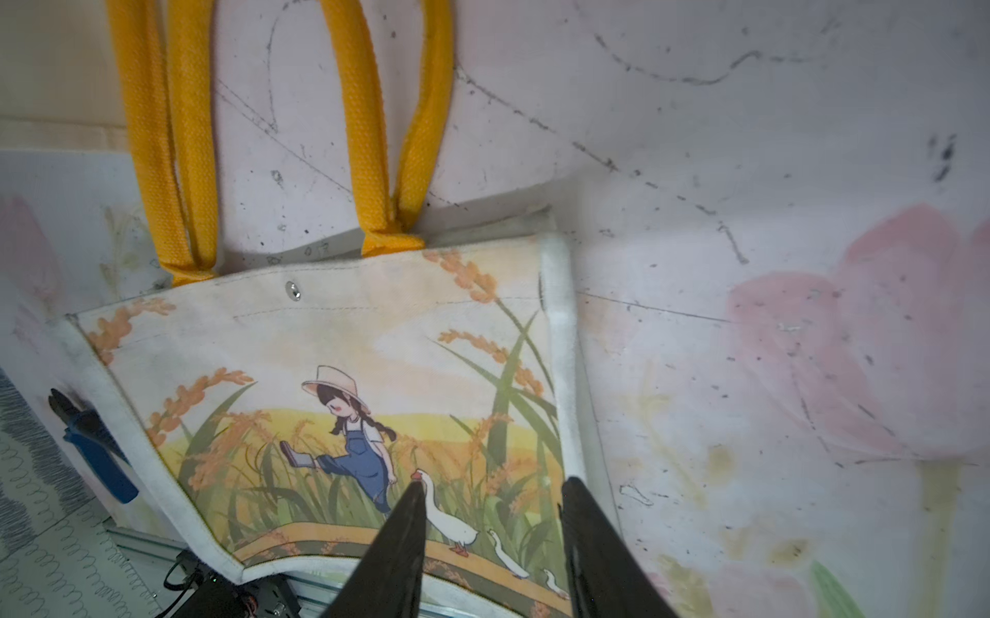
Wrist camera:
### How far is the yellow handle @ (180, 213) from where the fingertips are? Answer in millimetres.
Around 234 millimetres, I'd say.

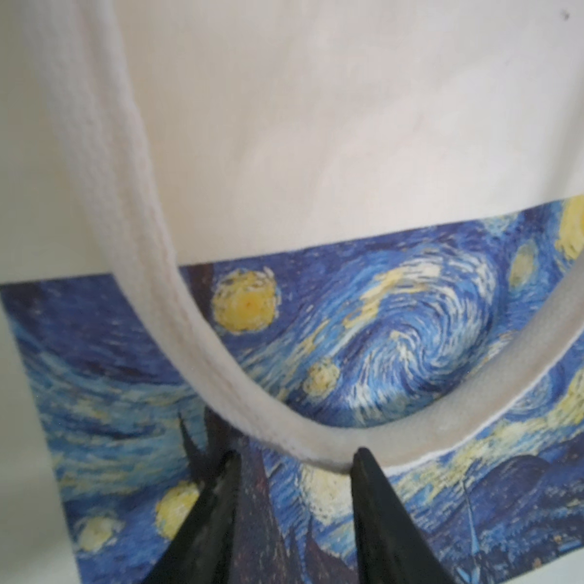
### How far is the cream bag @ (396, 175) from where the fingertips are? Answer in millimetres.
Around 87 millimetres, I'd say.

